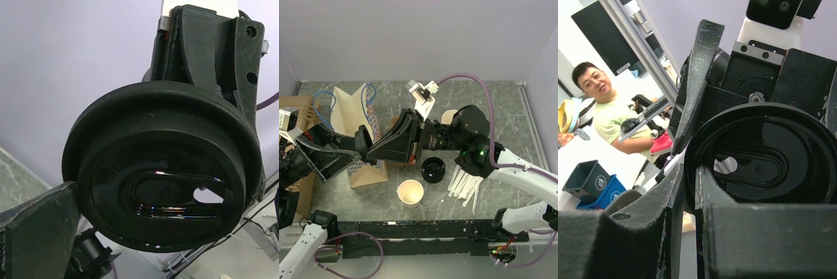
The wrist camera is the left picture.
The distance separating the lid at x=163, y=172 and the spot at pixel x=151, y=111 is roughly 1 in.
The spot at pixel x=151, y=111 lies at roughly 5 in from the camera.
The spot at pixel x=3, y=50 is at a depth of 35 in.
The camera sees the lid at x=163, y=172 at a depth of 5 in.
The estimated depth of the spot at pixel x=205, y=1 from the camera is 9 in.
The camera sees the spot at pixel x=167, y=140 at a depth of 5 in.
From the camera's viewpoint, the farther of the spot at pixel x=140, y=24 and the spot at pixel x=116, y=188 is the spot at pixel x=140, y=24.
Relative to the camera, the spot at pixel x=178, y=161 sits at a depth of 5 in.
